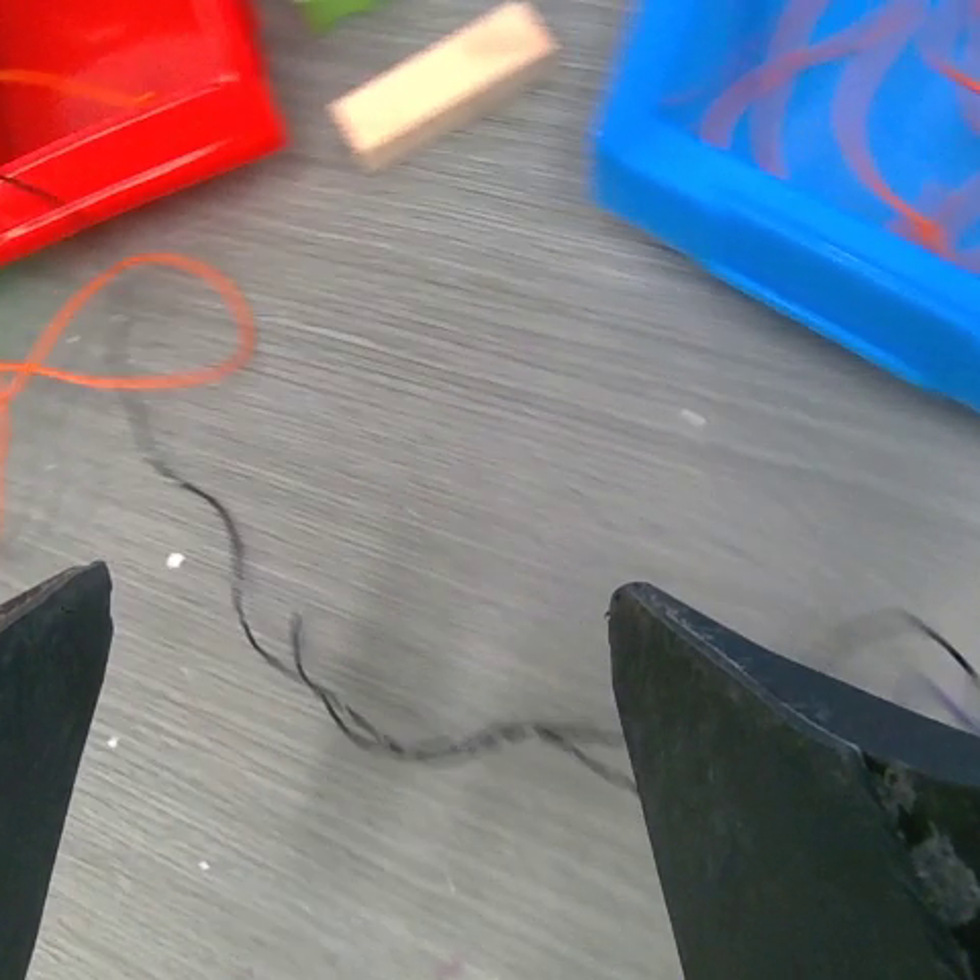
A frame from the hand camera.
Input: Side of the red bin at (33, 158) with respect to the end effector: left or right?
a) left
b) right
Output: a
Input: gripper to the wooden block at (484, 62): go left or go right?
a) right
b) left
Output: a
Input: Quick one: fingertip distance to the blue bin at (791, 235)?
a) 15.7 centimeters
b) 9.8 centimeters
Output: a
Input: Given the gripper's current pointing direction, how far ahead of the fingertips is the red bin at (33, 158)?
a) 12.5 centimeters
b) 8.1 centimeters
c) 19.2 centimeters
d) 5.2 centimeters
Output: c
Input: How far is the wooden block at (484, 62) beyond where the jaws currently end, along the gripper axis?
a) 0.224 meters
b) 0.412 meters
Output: a
